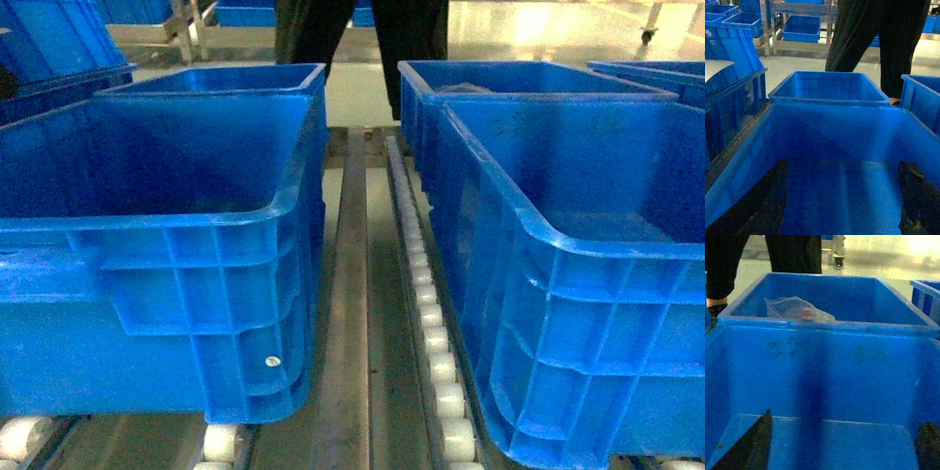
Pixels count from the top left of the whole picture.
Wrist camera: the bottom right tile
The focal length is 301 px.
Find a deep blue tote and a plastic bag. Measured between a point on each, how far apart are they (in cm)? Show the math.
Deep blue tote: at (810, 364), depth ≈ 45.4 cm
Plastic bag: at (794, 309), depth ≈ 69.4 cm
Difference across the image ≈ 12.7 cm
Depth difference = 69.4 − 45.4 = 24.0 cm
Straight-line distance = √(difference across the image² + depth difference²) = √(12.7² + 24.0²) = 27.2 cm
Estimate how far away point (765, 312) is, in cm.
75.2
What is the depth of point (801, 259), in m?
1.062
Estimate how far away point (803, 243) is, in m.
1.033
